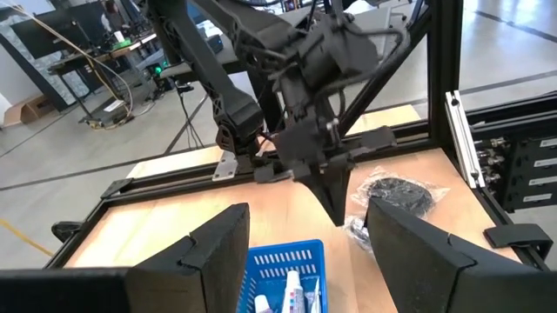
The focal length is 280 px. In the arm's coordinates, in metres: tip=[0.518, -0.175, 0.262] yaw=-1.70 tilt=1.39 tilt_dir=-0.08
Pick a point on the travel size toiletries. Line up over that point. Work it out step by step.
Travel size toiletries: pixel (291, 291)
Where the gripper would land: below the image
Gap right in the image ≈ -0.055 m
Gap up in the image ≈ 0.123 m
Image right, in the arm's axes = (cos(yaw), sin(yaw)) = (cos(-1.70), sin(-1.70)) = (-0.129, -0.992)
Image up, in the arm's axes = (-sin(yaw), cos(yaw)) = (0.992, -0.129)
Move = gap right × image right + gap up × image up = -0.055 × (-0.129, -0.992) + 0.123 × (0.992, -0.129) = (0.129, 0.039) m
Target = tip + move = (0.518, -0.175) + (0.129, 0.039) = (0.647, -0.136) m
Length of the move = √(0.129² + 0.039²) = 0.135 m
Lined up before the move (within 0.02 m)? 0.135 ≥ 0.02, so no
